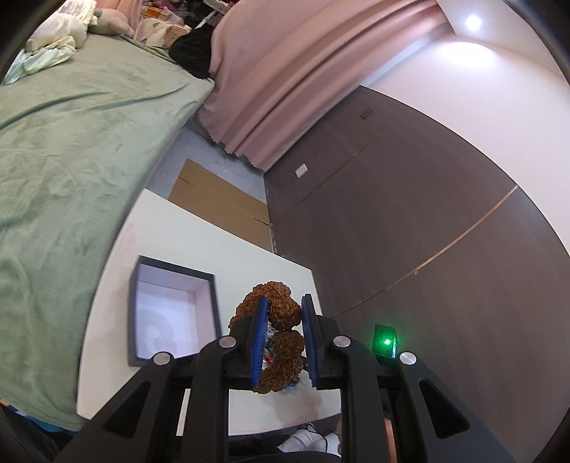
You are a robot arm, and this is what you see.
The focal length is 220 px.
<question>does the spot at pixel [268, 258] sit closer to the lens than the spot at pixel [269, 404] does
Answer yes or no.</question>
<answer>no</answer>
<question>Tell me the distance from the camera to the spot at pixel [311, 93]. (in m)</question>
<answer>I'd estimate 1.339 metres.</answer>
<question>The spot at pixel [222, 163]: more than 3 metres from the lens or not? Answer yes or no.</question>
<answer>no</answer>
